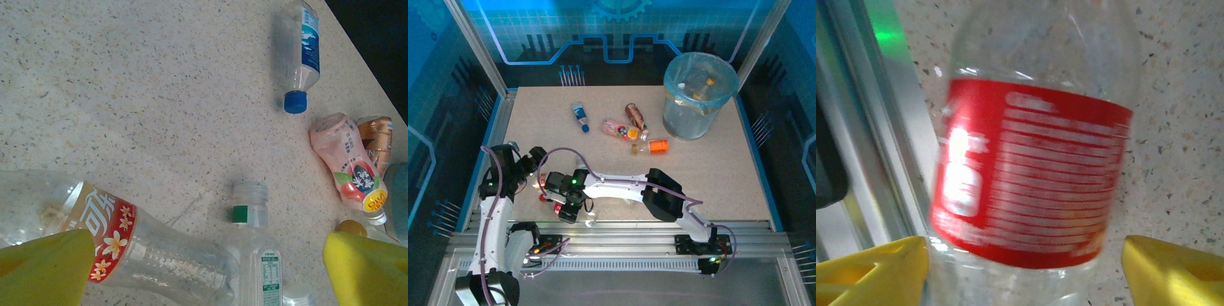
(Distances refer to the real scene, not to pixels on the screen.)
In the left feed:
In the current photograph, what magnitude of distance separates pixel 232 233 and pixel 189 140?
11.6 centimetres

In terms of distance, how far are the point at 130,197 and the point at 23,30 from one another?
168 millimetres

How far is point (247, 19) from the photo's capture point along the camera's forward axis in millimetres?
357

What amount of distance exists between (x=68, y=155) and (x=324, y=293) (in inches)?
16.50

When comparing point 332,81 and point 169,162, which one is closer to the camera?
point 169,162

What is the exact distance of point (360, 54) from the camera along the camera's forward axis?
0.56 m

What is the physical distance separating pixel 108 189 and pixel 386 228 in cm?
58.5

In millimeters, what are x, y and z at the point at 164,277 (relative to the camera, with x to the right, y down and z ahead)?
(-31, 100, 197)

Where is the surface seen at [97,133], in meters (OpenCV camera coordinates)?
(-0.098, -0.017, 0.227)

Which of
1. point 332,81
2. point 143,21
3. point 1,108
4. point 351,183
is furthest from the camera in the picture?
point 332,81

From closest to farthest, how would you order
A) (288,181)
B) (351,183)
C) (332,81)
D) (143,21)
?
(143,21), (288,181), (351,183), (332,81)

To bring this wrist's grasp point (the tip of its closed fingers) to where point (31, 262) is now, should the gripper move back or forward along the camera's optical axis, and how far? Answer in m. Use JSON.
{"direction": "back", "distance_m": 0.027}

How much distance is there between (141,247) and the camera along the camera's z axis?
0.18m

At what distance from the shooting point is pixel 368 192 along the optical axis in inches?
15.41

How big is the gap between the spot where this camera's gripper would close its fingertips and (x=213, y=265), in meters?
0.15

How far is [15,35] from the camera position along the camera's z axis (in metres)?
0.20

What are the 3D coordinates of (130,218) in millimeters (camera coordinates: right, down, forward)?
(-53, 48, 181)

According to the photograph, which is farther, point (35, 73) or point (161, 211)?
point (161, 211)

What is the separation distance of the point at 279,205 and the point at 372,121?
0.26 meters

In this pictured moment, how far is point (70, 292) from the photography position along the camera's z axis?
0.08 meters

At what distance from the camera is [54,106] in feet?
0.69

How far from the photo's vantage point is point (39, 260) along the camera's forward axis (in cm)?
6.7

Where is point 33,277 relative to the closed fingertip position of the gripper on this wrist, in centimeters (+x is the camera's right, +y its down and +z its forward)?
(-4.5, -0.2, -3.0)

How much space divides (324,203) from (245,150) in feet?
0.64

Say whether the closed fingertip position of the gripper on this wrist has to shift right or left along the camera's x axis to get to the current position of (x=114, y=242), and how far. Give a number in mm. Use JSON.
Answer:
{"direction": "left", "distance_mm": 61}

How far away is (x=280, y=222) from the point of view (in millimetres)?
351

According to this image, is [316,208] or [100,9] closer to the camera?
[100,9]
